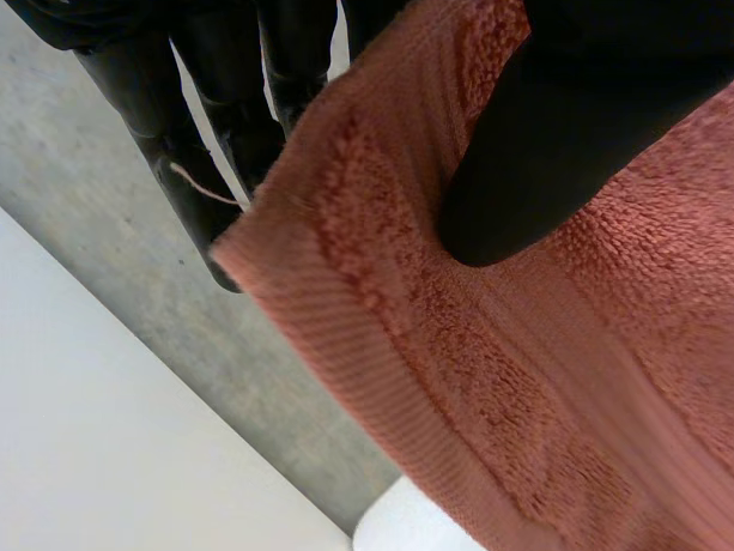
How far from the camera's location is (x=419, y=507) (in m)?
0.622

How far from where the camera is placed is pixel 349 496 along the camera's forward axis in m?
0.726

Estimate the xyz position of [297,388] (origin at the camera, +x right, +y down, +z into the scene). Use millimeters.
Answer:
(-103, 168, 694)

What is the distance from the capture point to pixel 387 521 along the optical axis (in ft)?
2.132

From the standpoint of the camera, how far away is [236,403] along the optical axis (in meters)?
0.694

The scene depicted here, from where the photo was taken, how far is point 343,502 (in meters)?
0.726

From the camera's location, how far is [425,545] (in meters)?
0.552

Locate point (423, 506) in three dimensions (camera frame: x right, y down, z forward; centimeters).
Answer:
(7.5, 30.8, 62.0)

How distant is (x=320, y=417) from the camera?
0.704 metres

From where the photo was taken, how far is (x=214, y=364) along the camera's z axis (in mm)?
684

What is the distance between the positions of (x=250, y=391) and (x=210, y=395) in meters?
0.061

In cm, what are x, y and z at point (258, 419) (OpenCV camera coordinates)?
(-16.3, 21.7, 70.0)

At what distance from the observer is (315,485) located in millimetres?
718
